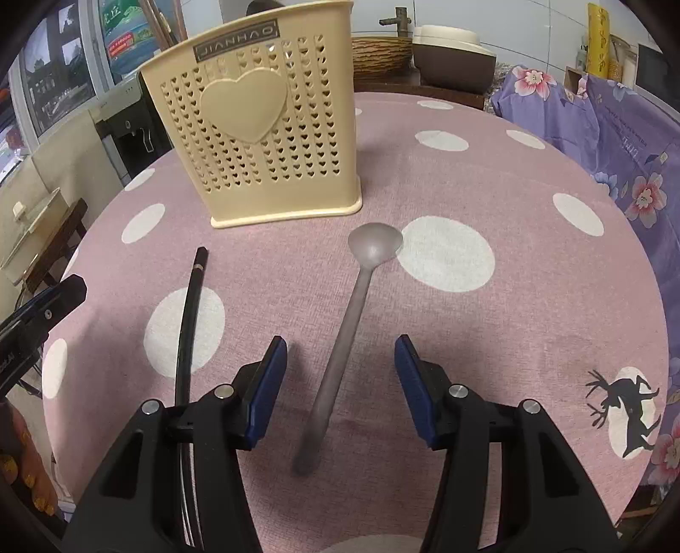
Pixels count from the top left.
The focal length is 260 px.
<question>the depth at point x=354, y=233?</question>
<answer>The camera is 18.5 cm from point x=354, y=233.</answer>
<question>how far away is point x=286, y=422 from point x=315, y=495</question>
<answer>3.9 cm or so.</answer>
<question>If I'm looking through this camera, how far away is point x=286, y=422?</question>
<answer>Looks like 10.9 cm.</answer>
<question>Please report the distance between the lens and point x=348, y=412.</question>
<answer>The camera is 11.0 cm from point x=348, y=412.</answer>
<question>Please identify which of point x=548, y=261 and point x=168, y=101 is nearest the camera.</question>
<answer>Point x=168, y=101, I think.</answer>
